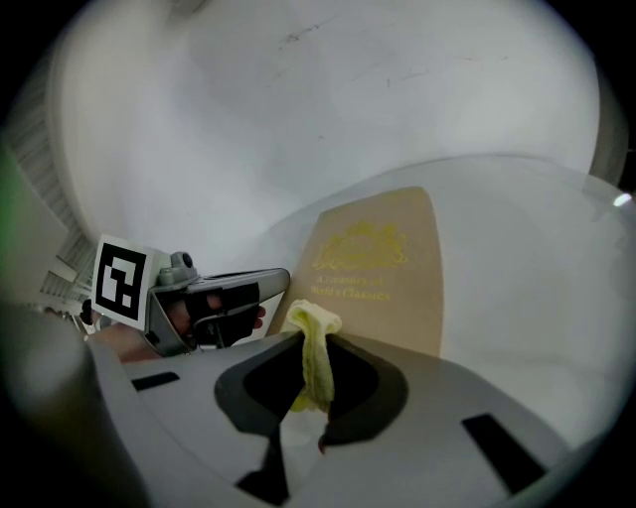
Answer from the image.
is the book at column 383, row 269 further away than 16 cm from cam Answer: No.
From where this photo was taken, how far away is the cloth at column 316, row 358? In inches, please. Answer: 3.7 in.
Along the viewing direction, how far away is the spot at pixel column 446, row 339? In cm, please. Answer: 9.1 cm.
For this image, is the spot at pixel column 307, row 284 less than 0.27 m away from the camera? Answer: Yes.
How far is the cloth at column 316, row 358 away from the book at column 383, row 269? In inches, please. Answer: 3.3 in.
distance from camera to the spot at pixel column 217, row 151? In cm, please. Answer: 27.4 cm.
